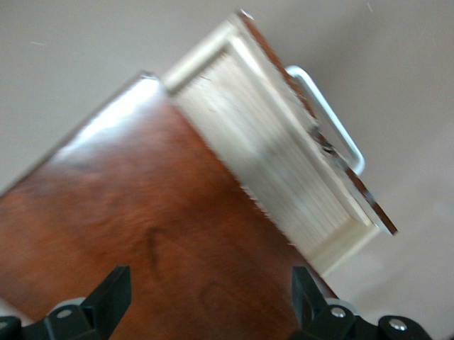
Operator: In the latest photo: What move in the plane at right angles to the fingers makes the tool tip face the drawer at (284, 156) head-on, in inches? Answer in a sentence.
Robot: Shift 3.3 inches right and 2.6 inches up.
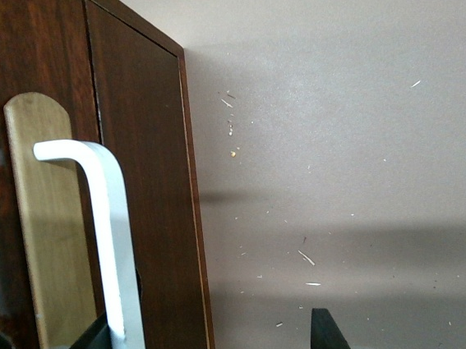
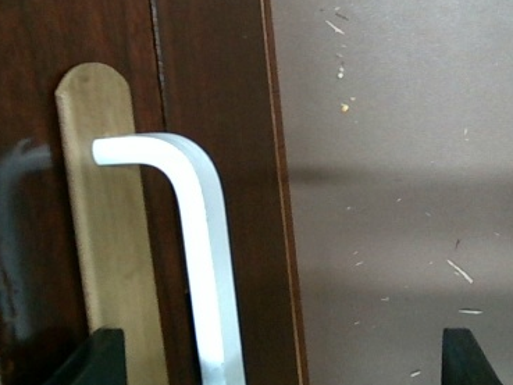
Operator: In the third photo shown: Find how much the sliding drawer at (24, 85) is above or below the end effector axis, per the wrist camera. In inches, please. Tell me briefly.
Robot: A correction of 3.1 inches up.
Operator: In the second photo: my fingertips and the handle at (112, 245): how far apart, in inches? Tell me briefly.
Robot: Close to 2.8 inches.
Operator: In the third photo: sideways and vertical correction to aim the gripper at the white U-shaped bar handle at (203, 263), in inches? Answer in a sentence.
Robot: Shift it 0.8 inches left and 1.3 inches up.
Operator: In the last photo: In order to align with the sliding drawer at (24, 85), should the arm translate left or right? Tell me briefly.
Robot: From what I can see, left.
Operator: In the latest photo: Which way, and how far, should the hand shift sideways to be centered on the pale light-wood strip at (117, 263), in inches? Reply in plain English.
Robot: 1.9 inches left to line up with the pale light-wood strip at (117, 263).
